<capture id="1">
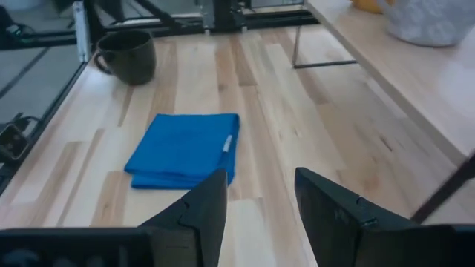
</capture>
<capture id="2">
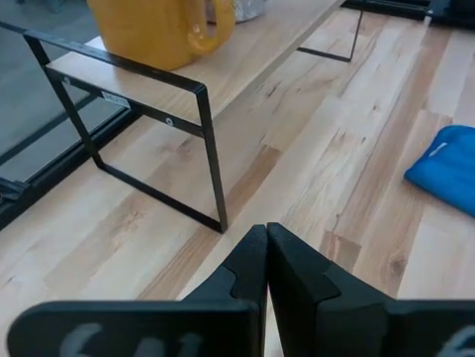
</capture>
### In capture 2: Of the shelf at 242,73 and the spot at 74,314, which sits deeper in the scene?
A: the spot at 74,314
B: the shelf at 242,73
B: the shelf at 242,73

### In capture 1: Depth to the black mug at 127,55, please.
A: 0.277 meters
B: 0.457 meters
B: 0.457 meters

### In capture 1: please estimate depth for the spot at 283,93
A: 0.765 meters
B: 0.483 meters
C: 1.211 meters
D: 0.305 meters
B: 0.483 meters

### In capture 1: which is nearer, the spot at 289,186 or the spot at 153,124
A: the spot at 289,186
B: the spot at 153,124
A: the spot at 289,186

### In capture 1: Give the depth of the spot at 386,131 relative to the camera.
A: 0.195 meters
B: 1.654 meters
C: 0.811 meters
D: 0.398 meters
D: 0.398 meters

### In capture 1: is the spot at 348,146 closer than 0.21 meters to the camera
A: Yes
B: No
B: No

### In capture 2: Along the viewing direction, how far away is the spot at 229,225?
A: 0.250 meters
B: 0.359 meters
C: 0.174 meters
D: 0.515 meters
B: 0.359 meters

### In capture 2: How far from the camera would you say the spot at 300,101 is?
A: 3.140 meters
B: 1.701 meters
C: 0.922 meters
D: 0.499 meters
D: 0.499 meters

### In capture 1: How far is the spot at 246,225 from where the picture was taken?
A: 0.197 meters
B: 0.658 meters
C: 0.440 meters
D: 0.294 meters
D: 0.294 meters

